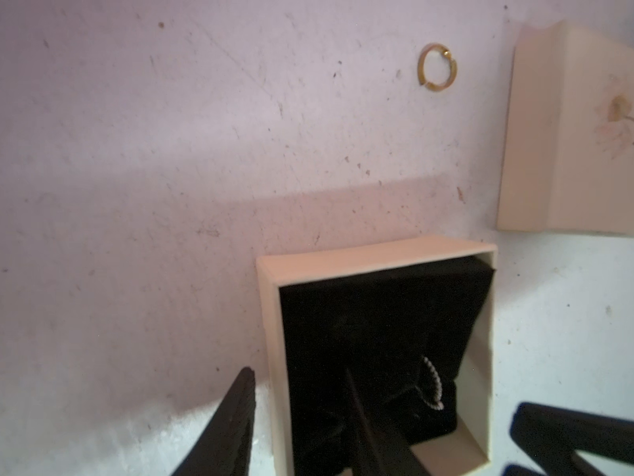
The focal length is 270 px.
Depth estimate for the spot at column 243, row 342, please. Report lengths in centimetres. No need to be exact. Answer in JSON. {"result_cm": 10}
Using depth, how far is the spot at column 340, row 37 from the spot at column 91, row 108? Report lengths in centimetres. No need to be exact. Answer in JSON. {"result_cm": 9}
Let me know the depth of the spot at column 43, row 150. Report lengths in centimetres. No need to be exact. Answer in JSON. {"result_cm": 7}
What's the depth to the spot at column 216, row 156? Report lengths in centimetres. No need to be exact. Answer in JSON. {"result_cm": 9}
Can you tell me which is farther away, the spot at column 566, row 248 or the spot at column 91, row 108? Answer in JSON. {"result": "spot at column 566, row 248"}
